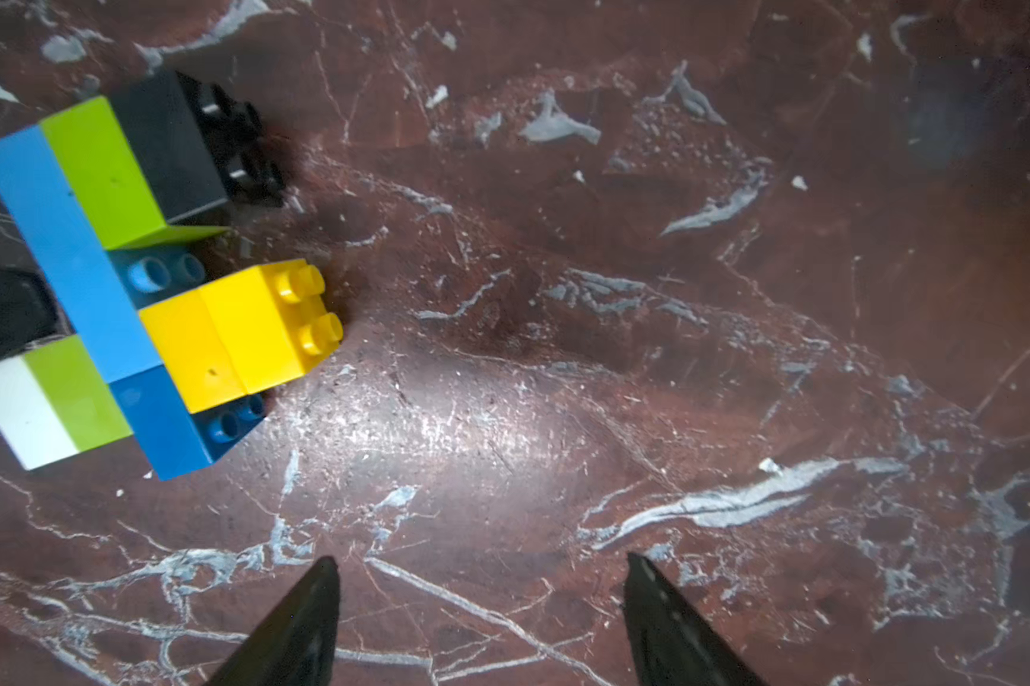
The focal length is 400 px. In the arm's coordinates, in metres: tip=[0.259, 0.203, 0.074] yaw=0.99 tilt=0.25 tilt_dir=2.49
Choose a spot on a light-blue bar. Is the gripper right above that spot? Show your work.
Light-blue bar: at (67, 245)
Where the gripper would land: (481, 447)
Error right in the picture ≈ -0.115 m
Error up in the picture ≈ 0.072 m
Picture right, in the arm's axes = (cos(yaw), sin(yaw)) = (cos(0.99), sin(0.99)) = (0.549, 0.836)
Picture up, in the arm's axes = (-sin(yaw), cos(yaw)) = (-0.836, 0.549)
Move = error right × picture right + error up × picture up = -0.115 × (0.549, 0.836) + 0.072 × (-0.836, 0.549) = (-0.123, -0.057) m
New position = tip + move = (0.259, 0.203) + (-0.123, -0.057) = (0.136, 0.146) m
Distance to move = √((-0.123)² + (-0.057)²) = 0.136 m
Lined up (within 0.02 m)? 0.136 ≥ 0.02, so no
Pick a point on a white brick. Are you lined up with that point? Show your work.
White brick: at (25, 411)
Where the gripper would land: (481, 447)
Error right in the picture ≈ -0.140 m
Error up in the picture ≈ 0.025 m
Picture right, in the arm's axes = (cos(yaw), sin(yaw)) = (cos(0.99), sin(0.99)) = (0.549, 0.836)
Picture up, in the arm's axes = (-sin(yaw), cos(yaw)) = (-0.836, 0.549)
Move = error right × picture right + error up × picture up = -0.140 × (0.549, 0.836) + 0.025 × (-0.836, 0.549) = (-0.098, -0.103) m
New position = tip + move = (0.259, 0.203) + (-0.098, -0.103) = (0.161, 0.100) m
Distance to move = √((-0.098)² + (-0.103)²) = 0.142 m
Lined up (within 0.02 m)? 0.142 ≥ 0.02, so no
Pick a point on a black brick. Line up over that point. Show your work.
Black brick: at (172, 140)
Where the gripper would land: (481, 447)
Error right in the picture ≈ -0.082 m
Error up in the picture ≈ 0.096 m
Picture right, in the arm's axes = (cos(yaw), sin(yaw)) = (cos(0.99), sin(0.99)) = (0.549, 0.836)
Picture up, in the arm's axes = (-sin(yaw), cos(yaw)) = (-0.836, 0.549)
Move = error right × picture right + error up × picture up = -0.082 × (0.549, 0.836) + 0.096 × (-0.836, 0.549) = (-0.125, -0.016) m
New position = tip + move = (0.259, 0.203) + (-0.125, -0.016) = (0.134, 0.187) m
Distance to move = √((-0.125)² + (-0.016)²) = 0.126 m
Lined up already (within 0.02 m)? 0.126 ≥ 0.02, so no
